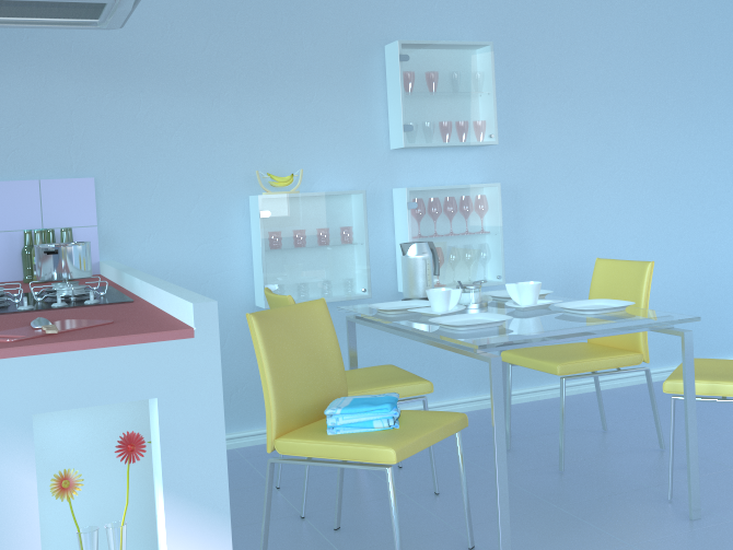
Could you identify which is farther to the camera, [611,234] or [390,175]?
[611,234]

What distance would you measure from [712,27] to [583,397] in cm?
199

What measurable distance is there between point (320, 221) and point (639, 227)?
1692 millimetres

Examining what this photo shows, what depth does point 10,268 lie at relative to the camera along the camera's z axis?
12.1 feet

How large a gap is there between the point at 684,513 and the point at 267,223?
75.1 inches

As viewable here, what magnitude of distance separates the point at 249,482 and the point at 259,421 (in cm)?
56

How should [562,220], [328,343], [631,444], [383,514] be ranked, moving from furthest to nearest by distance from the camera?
[562,220], [631,444], [383,514], [328,343]

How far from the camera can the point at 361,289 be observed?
4.03 meters

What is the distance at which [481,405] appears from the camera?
14.5 ft

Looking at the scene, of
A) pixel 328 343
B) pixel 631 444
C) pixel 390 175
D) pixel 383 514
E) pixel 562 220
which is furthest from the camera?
pixel 562 220

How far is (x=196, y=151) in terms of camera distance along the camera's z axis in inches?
154

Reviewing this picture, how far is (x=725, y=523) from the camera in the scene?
2762 millimetres

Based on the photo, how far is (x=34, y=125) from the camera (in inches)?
146

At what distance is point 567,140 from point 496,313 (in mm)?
1638

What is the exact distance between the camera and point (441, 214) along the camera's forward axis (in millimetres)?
4132

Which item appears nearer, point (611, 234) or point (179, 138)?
point (179, 138)

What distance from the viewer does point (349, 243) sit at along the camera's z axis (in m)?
4.00

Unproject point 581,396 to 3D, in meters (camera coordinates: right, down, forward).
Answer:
(1.01, 0.57, 4.53)

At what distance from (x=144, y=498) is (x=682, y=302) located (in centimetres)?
327

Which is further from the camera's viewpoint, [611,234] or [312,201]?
[611,234]

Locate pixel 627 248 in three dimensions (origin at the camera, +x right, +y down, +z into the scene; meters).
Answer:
(1.27, -0.13, 4.66)

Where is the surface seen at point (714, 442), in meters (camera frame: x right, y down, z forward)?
(1.31, 0.63, 3.60)

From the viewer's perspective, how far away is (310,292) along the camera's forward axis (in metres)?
3.95
